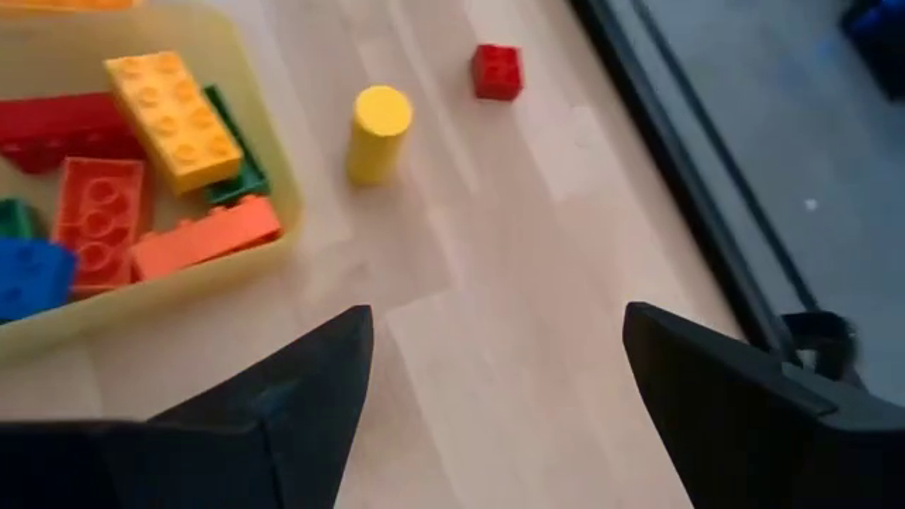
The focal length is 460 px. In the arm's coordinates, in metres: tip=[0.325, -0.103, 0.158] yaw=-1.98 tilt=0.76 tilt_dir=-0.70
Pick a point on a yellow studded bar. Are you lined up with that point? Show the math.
Yellow studded bar: at (171, 116)
Going straight down, the gripper lands at: (392, 387)
Offset right in the picture ≈ -0.118 m
Offset up in the picture ≈ 0.112 m
Picture right, in the arm's axes = (cos(yaw), sin(yaw)) = (cos(-1.98), sin(-1.98)) = (-0.398, -0.917)
Picture up, in the arm's axes = (-sin(yaw), cos(yaw)) = (0.917, -0.398)
Move = offset right · picture right + offset up · picture up = -0.118 · (-0.398, -0.917) + 0.112 · (0.917, -0.398) = (0.150, 0.064) m
New position = tip + move = (0.325, -0.103) + (0.150, 0.064) = (0.475, -0.039) m
Distance to move = √(0.150² + 0.064²) = 0.163 m
Lined up (within 0.02 m)? 0.163 ≥ 0.02, so no
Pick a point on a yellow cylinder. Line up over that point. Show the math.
Yellow cylinder: at (378, 133)
Going straight down, the gripper lands at: (392, 387)
Offset right in the picture ≈ -0.024 m
Offset up in the picture ≈ 0.117 m
Picture right, in the arm's axes = (cos(yaw), sin(yaw)) = (cos(-1.98), sin(-1.98)) = (-0.398, -0.917)
Picture up, in the arm's axes = (-sin(yaw), cos(yaw)) = (0.917, -0.398)
Move = offset right · picture right + offset up · picture up = -0.024 · (-0.398, -0.917) + 0.117 · (0.917, -0.398) = (0.117, -0.025) m
New position = tip + move = (0.325, -0.103) + (0.117, -0.025) = (0.442, -0.128) m
Distance to move = √(0.117² + (-0.025)²) = 0.120 m
Lined up already (within 0.02 m)? 0.120 ≥ 0.02, so no
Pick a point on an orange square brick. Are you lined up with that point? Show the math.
Orange square brick: at (98, 221)
Going straight down, the gripper lands at: (392, 387)
Offset right in the picture ≈ -0.149 m
Offset up in the picture ≈ 0.069 m
Picture right, in the arm's axes = (cos(yaw), sin(yaw)) = (cos(-1.98), sin(-1.98)) = (-0.398, -0.917)
Picture up, in the arm's axes = (-sin(yaw), cos(yaw)) = (0.917, -0.398)
Move = offset right · picture right + offset up · picture up = -0.149 · (-0.398, -0.917) + 0.069 · (0.917, -0.398) = (0.123, 0.109) m
New position = tip + move = (0.325, -0.103) + (0.123, 0.109) = (0.448, 0.006) m
Distance to move = √(0.123² + 0.109²) = 0.164 m
Lined up (within 0.02 m)? 0.164 ≥ 0.02, so no
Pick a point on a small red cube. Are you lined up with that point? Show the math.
Small red cube: at (497, 71)
Going straight down, the gripper lands at: (392, 387)
Offset right in the picture ≈ 0.057 m
Offset up in the picture ≈ 0.209 m
Picture right, in the arm's axes = (cos(yaw), sin(yaw)) = (cos(-1.98), sin(-1.98)) = (-0.398, -0.917)
Picture up, in the arm's axes = (-sin(yaw), cos(yaw)) = (0.917, -0.398)
Move = offset right · picture right + offset up · picture up = 0.057 · (-0.398, -0.917) + 0.209 · (0.917, -0.398) = (0.169, -0.135) m
New position = tip + move = (0.325, -0.103) + (0.169, -0.135) = (0.494, -0.238) m
Distance to move = √(0.169² + (-0.135)²) = 0.216 m
Lined up (within 0.02 m)? 0.216 ≥ 0.02, so no
